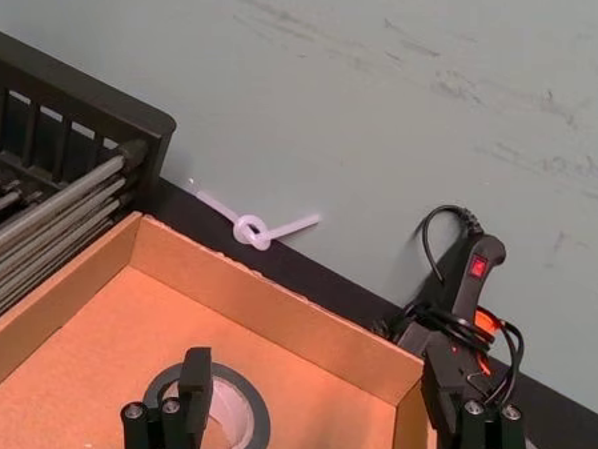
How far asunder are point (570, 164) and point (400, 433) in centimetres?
19.1

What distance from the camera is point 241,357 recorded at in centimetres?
30.9

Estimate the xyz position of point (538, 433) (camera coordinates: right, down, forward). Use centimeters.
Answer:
(15.9, 13.8, 34.9)

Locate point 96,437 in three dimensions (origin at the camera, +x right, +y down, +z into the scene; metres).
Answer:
(-0.091, 0.096, 0.238)

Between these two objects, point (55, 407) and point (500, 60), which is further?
point (500, 60)

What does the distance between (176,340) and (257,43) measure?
0.664 feet

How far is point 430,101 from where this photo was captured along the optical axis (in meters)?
0.332

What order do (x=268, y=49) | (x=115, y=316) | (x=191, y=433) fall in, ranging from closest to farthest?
(x=191, y=433)
(x=115, y=316)
(x=268, y=49)

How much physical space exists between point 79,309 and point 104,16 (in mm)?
227

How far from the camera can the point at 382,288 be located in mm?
403

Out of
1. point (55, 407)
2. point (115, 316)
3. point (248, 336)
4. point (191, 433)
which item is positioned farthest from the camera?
point (248, 336)

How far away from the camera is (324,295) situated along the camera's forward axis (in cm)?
38.4

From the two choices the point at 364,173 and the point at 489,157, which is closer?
the point at 489,157

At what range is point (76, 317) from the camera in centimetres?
28.6

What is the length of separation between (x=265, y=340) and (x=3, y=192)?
0.191 m

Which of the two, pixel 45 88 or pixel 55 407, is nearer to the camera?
pixel 55 407

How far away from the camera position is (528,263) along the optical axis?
1.165ft

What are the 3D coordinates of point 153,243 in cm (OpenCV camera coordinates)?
(-8.8, 1.1, 32.1)

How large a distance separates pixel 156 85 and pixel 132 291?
16.6 centimetres

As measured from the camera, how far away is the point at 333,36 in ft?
1.103

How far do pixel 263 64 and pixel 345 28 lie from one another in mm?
64

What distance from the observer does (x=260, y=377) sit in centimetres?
30.2

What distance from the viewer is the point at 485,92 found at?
0.319 m
